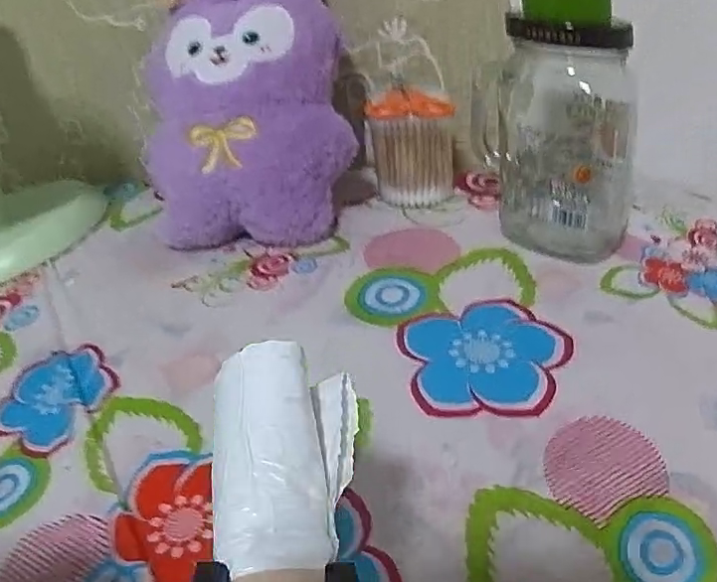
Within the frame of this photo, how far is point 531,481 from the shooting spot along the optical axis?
22.0 cm

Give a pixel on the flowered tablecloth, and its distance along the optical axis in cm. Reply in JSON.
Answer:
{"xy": [626, 384], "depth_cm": 26.2}

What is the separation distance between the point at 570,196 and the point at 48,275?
0.354m

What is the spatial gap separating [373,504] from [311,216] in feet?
0.698

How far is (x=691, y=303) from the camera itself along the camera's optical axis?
0.312m

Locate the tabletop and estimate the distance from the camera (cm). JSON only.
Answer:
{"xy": [576, 394], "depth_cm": 25.9}

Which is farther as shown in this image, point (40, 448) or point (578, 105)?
point (578, 105)

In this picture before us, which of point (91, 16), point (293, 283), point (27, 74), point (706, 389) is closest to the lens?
point (706, 389)

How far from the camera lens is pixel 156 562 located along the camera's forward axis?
0.656 ft

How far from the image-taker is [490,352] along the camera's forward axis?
28.8 centimetres

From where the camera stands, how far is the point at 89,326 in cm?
34.2

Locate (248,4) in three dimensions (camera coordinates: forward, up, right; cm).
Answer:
(38.9, 20.3, -6.8)

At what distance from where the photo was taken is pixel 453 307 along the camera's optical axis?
32.2 centimetres

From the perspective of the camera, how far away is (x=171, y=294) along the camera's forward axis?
1.184ft

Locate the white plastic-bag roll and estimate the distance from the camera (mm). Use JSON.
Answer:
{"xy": [272, 464], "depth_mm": 127}

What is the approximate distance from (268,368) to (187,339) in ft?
0.612

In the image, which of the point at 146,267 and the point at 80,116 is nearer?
the point at 146,267

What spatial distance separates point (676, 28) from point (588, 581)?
1.303 ft

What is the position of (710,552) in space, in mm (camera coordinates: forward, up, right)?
(184, -86, 134)

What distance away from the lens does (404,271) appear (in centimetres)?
35.5
